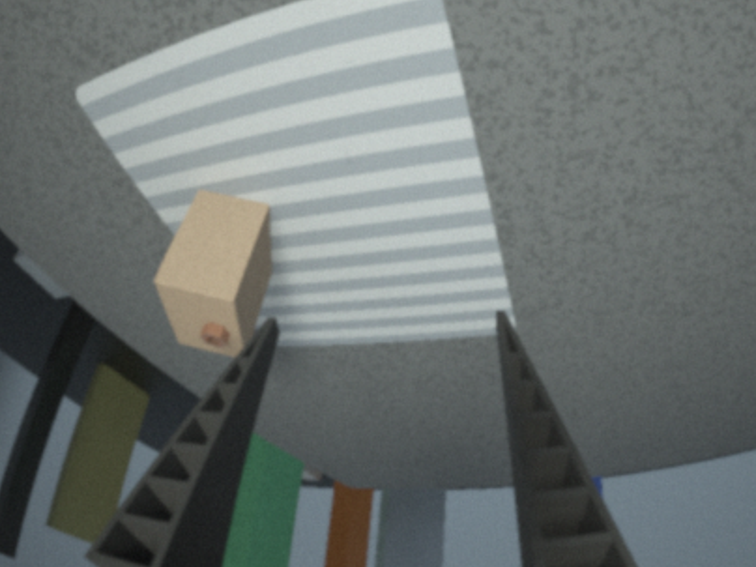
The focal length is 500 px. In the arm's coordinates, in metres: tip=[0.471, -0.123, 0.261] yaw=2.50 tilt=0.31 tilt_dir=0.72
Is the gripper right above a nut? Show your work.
Nut: pixel (214, 335)
Spot straight below the gripper: (424, 64)
Gap right in the picture: about -0.158 m
Gap up in the picture: about -0.146 m
Picture right, in the arm's axes = (cos(yaw), sin(yaw)) = (cos(2.50), sin(2.50)) = (-0.801, 0.598)
Picture up, in the arm's axes = (-sin(yaw), cos(yaw)) = (-0.598, -0.801)
Move = gap right * picture right + gap up * picture up = -0.158 * (-0.801, 0.598) + (-0.146) * (-0.598, -0.801) = (0.214, 0.022) m
Target = tip + move = (0.471, -0.123) + (0.214, 0.022) = (0.685, -0.101) m
Length of the move = sqrt(0.214^2 + 0.022^2) = 0.215 m
Lined up (within 0.02 m)? 0.215 >= 0.02, so no
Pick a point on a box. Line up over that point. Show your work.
Box: pixel (218, 270)
Spot straight below the gripper: (424, 64)
Gap right in the picture: about -0.149 m
Gap up in the picture: about -0.109 m
Picture right, in the arm's axes = (cos(yaw), sin(yaw)) = (cos(2.50), sin(2.50)) = (-0.801, 0.598)
Picture up, in the arm's axes = (-sin(yaw), cos(yaw)) = (-0.598, -0.801)
Move = gap right * picture right + gap up * picture up = -0.149 * (-0.801, 0.598) + (-0.109) * (-0.598, -0.801) = (0.185, -0.002) m
Target = tip + move = (0.471, -0.123) + (0.185, -0.002) = (0.656, -0.125) m
Length of the move = sqrt(0.185^2 + (-0.002)^2) = 0.185 m
Lined up before the move (within 0.02 m)? 0.185 >= 0.02, so no
